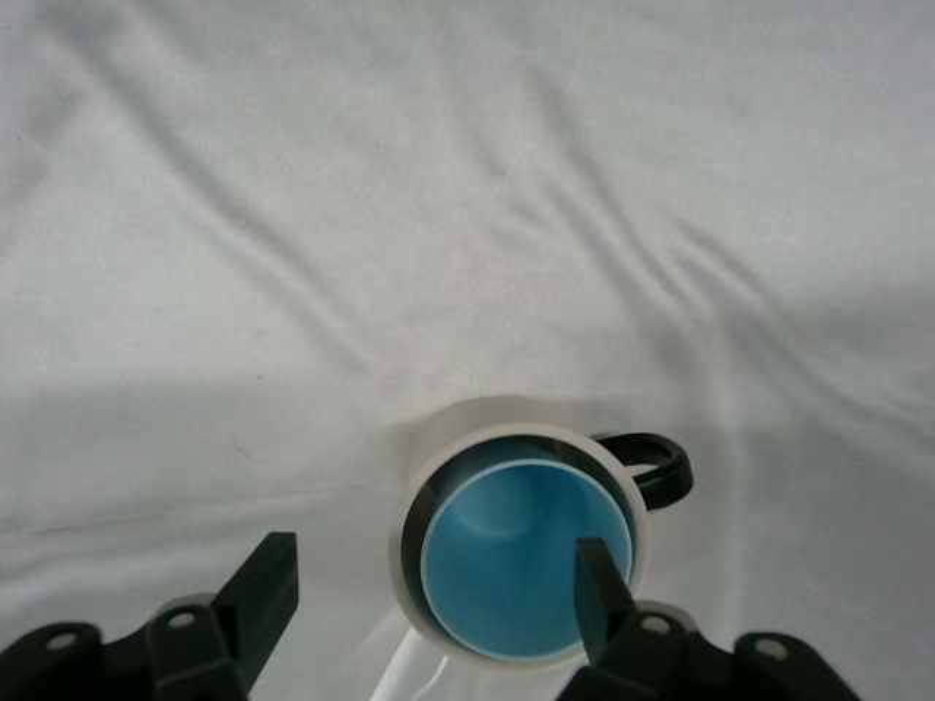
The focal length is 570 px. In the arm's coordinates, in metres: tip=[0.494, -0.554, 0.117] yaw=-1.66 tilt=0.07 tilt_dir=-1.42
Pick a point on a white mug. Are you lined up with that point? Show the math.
White mug: pixel (408, 545)
Spot straight below the gripper: (435, 527)
Gap right in the picture: about -0.010 m
Gap up in the picture: about -0.006 m
Picture right, in the arm's axes = (cos(yaw), sin(yaw)) = (cos(-1.66), sin(-1.66)) = (-0.089, -0.996)
Picture up, in the arm's axes = (-sin(yaw), cos(yaw)) = (0.996, -0.089)
Move = gap right * picture right + gap up * picture up = -0.010 * (-0.089, -0.996) + (-0.006) * (0.996, -0.089) = (-0.005, 0.010) m
New position = tip + move = (0.494, -0.554) + (-0.005, 0.010) = (0.489, -0.544) m
Distance to move = sqrt((-0.005)^2 + 0.010^2) = 0.011 m
Lined up (within 0.02 m)? 0.011 < 0.02, so yes
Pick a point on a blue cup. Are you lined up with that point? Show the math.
Blue cup: pixel (526, 562)
Spot straight below the gripper: (435, 527)
Gap right in the picture: about 0.041 m
Gap up in the picture: about -0.038 m
Picture right, in the arm's axes = (cos(yaw), sin(yaw)) = (cos(-1.66), sin(-1.66)) = (-0.089, -0.996)
Picture up, in the arm's axes = (-sin(yaw), cos(yaw)) = (0.996, -0.089)
Move = gap right * picture right + gap up * picture up = 0.041 * (-0.089, -0.996) + (-0.038) * (0.996, -0.089) = (-0.041, -0.037) m
New position = tip + move = (0.494, -0.554) + (-0.041, -0.037) = (0.453, -0.591) m
Distance to move = sqrt((-0.041)^2 + (-0.037)^2) = 0.055 m
Lined up (within 0.02 m)? 0.055 >= 0.02, so no
